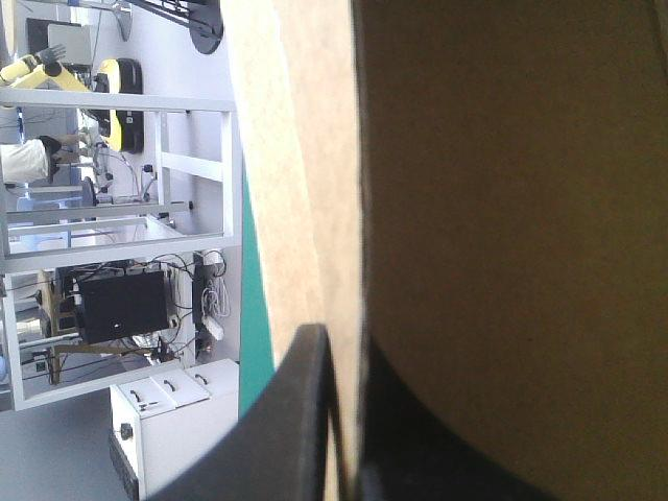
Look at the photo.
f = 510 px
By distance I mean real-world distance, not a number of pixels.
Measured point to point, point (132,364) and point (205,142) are 1.3 metres apart.
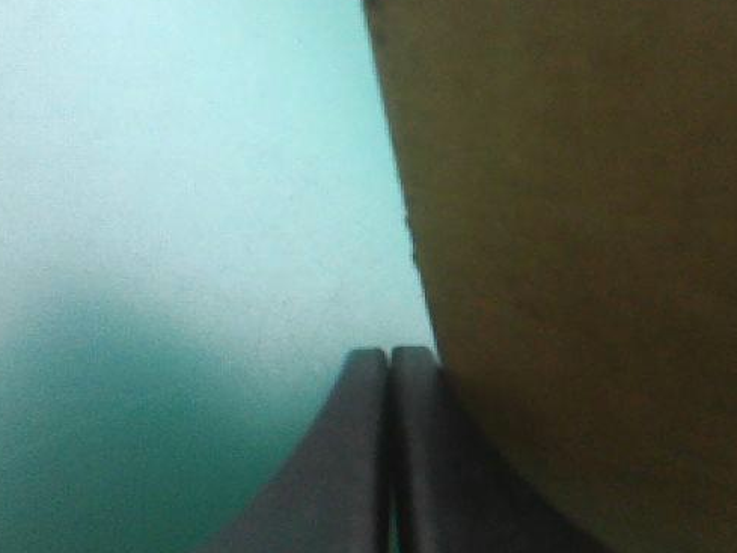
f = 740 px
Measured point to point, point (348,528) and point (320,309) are 0.4 metres apart.
